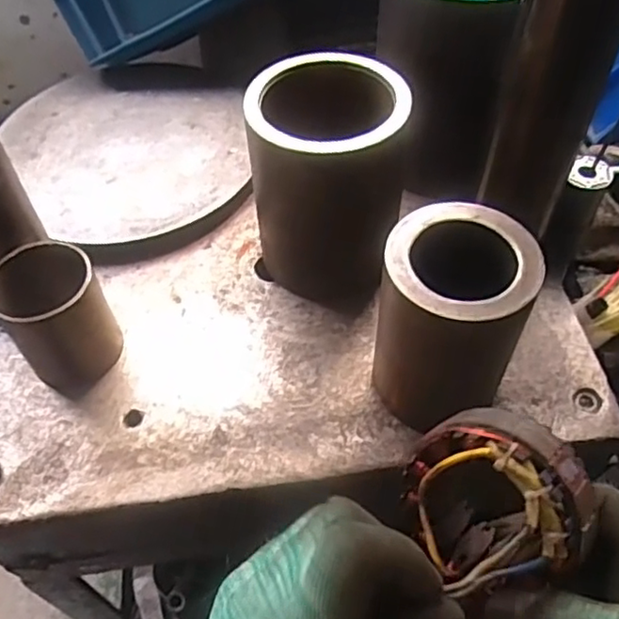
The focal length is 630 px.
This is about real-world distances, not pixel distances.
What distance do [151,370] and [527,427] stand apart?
11.33 inches

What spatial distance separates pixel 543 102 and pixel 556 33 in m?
0.047

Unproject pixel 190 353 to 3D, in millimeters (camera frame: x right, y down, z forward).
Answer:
(-91, 34, 482)

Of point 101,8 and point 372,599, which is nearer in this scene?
point 372,599

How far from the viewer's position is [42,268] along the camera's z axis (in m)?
0.431

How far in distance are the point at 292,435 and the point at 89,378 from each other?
15.8 centimetres

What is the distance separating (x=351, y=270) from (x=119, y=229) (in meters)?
0.204

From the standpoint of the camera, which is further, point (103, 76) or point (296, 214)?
point (103, 76)

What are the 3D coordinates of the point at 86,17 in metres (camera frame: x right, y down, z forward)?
(-0.223, -0.292, 0.628)

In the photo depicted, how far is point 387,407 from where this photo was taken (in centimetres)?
44.5

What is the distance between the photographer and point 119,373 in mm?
474

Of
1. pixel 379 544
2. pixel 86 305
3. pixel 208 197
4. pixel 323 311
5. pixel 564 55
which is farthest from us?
pixel 208 197

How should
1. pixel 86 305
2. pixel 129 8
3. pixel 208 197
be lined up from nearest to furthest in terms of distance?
pixel 86 305 → pixel 208 197 → pixel 129 8

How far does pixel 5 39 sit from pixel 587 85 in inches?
33.16

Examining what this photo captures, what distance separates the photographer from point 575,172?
0.491 metres

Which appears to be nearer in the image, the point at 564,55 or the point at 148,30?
the point at 564,55

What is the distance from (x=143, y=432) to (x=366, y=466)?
0.158 m

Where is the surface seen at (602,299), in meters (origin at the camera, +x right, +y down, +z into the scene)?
(0.267, -0.009, 0.572)

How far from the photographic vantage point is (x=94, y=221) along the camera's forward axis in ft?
1.781

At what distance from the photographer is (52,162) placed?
591mm

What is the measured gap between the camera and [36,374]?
47.7 cm

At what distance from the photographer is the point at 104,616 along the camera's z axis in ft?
1.926

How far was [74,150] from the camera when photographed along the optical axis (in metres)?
0.601
